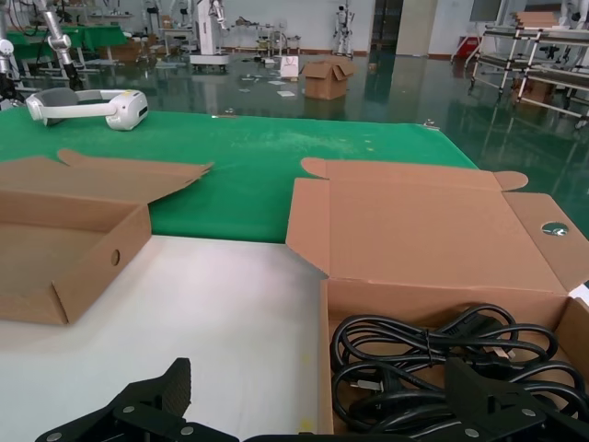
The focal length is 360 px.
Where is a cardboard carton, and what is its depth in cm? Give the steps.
Location: (328, 75)
Edge pixels: (327, 58), (333, 99)
Size in pixels = sqrt((333 - 327)^2 + (99 - 58)^2) = 41 px
True size ≈ 40.2 cm
Depth = focal length * true size / size in pixels = 360 * 40.2 / 41 = 353.0 cm
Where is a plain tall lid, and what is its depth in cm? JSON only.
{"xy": [389, 223], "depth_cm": 40.8}
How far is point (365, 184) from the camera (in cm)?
46.9
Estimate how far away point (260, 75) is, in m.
4.608
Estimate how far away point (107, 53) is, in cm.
525.1
